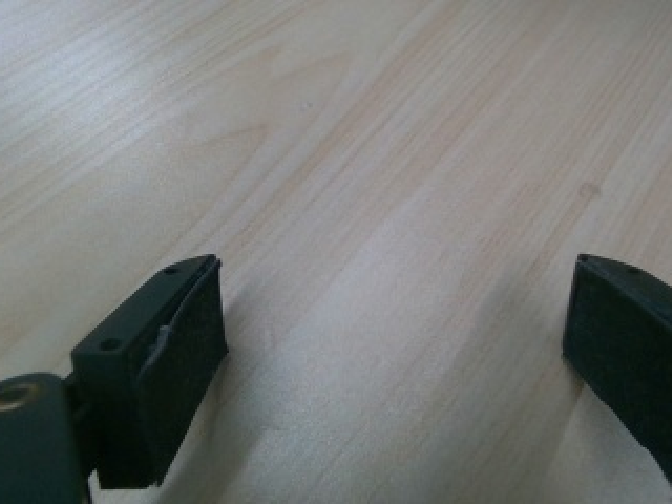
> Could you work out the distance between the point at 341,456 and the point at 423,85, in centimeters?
11.3
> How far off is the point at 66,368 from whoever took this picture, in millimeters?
106
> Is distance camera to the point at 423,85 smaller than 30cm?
Yep.
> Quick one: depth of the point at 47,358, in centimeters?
10.8
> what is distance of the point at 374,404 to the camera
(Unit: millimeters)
100
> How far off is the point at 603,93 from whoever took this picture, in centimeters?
14.3
